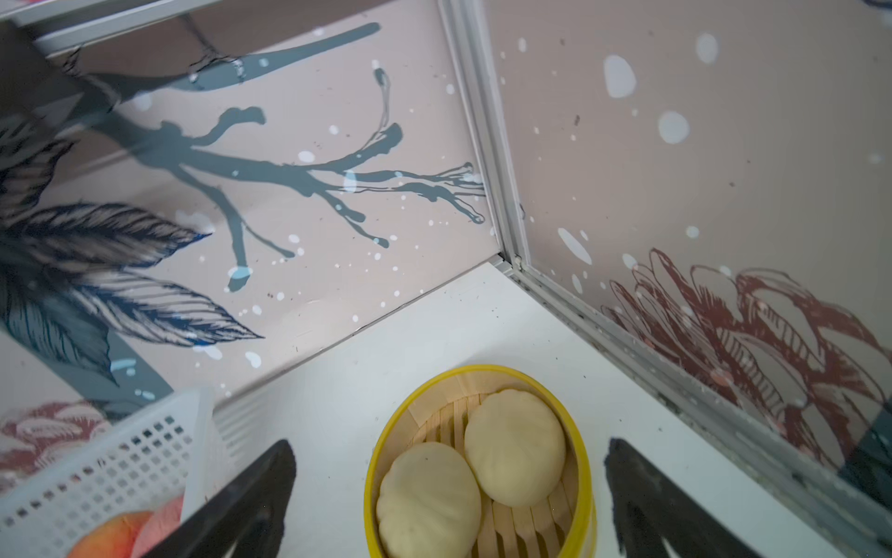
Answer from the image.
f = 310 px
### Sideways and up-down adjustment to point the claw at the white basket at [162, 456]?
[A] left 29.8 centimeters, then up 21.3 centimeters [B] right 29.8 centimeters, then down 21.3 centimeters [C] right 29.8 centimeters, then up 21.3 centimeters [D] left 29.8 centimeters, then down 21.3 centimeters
[D] left 29.8 centimeters, then down 21.3 centimeters

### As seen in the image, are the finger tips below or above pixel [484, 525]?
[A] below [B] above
[B] above

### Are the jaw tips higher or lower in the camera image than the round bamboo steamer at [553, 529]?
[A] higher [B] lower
[A] higher

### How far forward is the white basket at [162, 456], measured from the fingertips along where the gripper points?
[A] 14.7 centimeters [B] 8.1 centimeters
[A] 14.7 centimeters

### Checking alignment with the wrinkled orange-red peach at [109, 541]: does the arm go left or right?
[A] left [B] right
[A] left

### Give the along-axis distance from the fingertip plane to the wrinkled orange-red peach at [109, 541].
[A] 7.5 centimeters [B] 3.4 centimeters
[A] 7.5 centimeters

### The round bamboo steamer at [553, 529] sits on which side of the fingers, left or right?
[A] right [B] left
[A] right

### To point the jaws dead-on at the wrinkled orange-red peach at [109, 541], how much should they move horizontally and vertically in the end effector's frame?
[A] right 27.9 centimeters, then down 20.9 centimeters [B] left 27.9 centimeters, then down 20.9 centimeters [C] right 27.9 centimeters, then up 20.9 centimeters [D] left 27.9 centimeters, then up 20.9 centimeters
[B] left 27.9 centimeters, then down 20.9 centimeters

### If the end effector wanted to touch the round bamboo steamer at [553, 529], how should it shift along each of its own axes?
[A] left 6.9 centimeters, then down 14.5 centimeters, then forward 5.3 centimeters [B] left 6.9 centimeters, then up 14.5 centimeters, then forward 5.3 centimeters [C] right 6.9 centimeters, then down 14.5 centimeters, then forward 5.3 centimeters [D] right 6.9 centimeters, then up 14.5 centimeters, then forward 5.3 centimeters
[C] right 6.9 centimeters, then down 14.5 centimeters, then forward 5.3 centimeters

